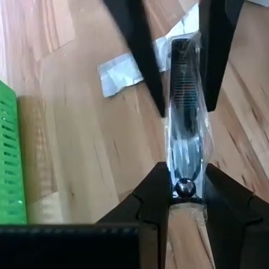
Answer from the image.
Q: What distance separates pixel x=234, y=110 from the camera?
a: 21.2 cm
b: 13.9 cm
A: b
Q: What distance separates pixel x=242, y=63 from the camera?
a: 6.6 cm
b: 14.5 cm
A: b
Q: What distance separates pixel x=125, y=39 from the camera?
a: 6.3 cm
b: 10.0 cm
A: b
Q: What distance separates pixel x=176, y=137 from the camera?
a: 15.2 cm
b: 22.8 cm
c: 10.2 cm
d: 34.2 cm
A: c
Q: What distance separates pixel x=61, y=173 from the camera?
a: 18.1 cm
b: 29.3 cm
A: a
